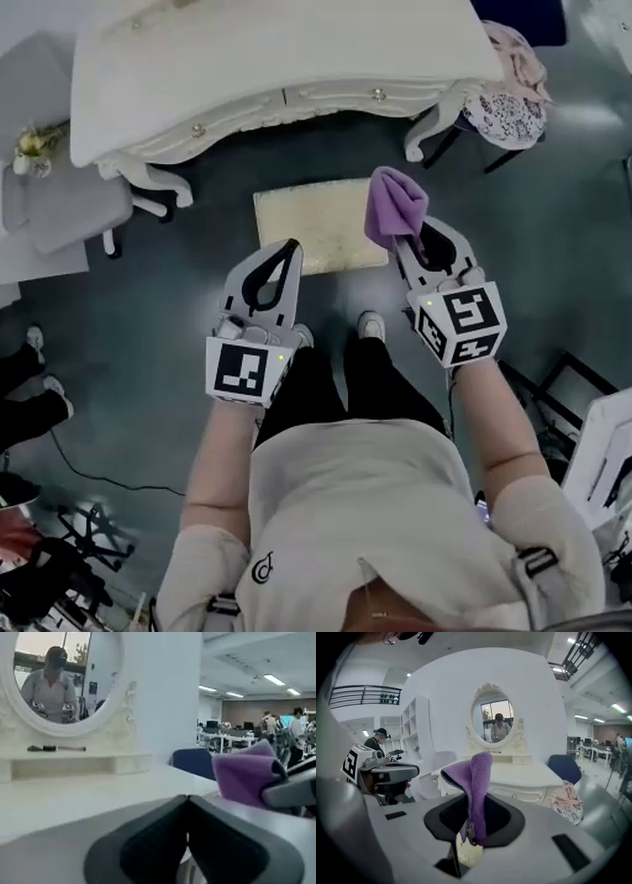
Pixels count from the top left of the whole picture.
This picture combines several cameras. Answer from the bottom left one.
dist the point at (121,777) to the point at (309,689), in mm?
6731 mm
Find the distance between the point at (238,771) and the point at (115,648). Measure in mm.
808 mm
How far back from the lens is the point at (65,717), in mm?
701 mm
